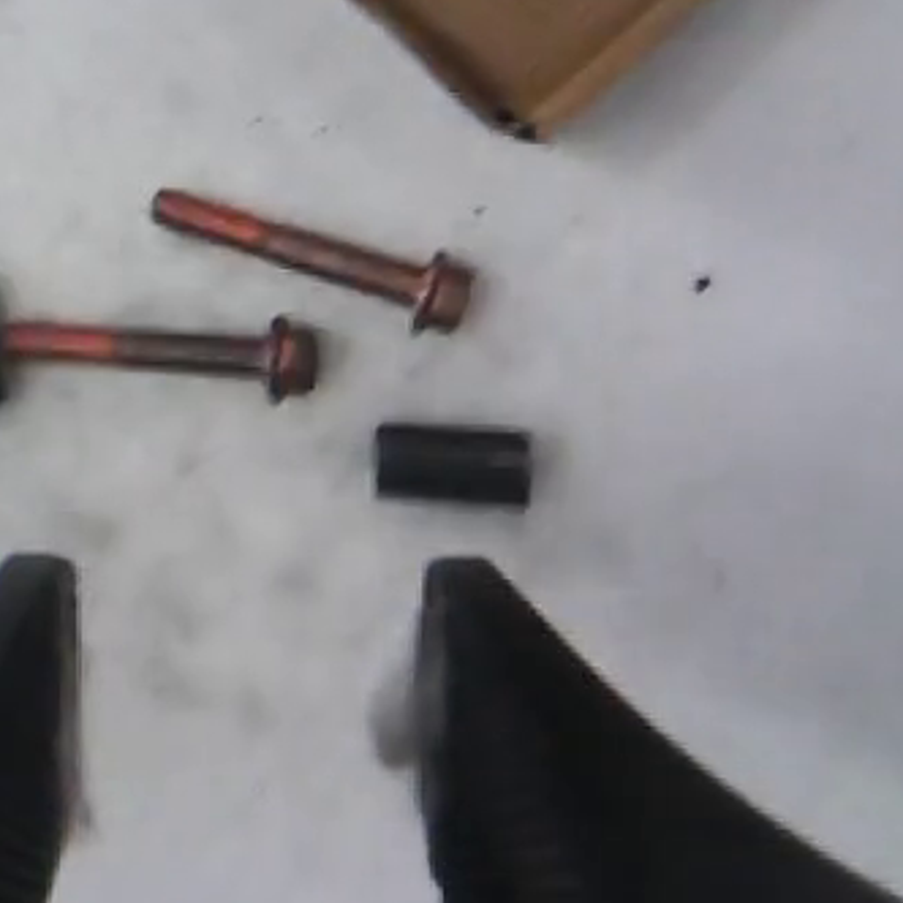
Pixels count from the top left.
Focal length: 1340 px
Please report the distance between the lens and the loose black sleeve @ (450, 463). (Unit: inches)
~11.5 inches
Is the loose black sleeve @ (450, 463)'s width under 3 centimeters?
yes
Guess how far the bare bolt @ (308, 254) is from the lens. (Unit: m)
~0.298 meters
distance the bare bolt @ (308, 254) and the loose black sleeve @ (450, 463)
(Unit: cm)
~5.5 centimeters
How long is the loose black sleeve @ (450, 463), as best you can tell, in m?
~0.033 meters
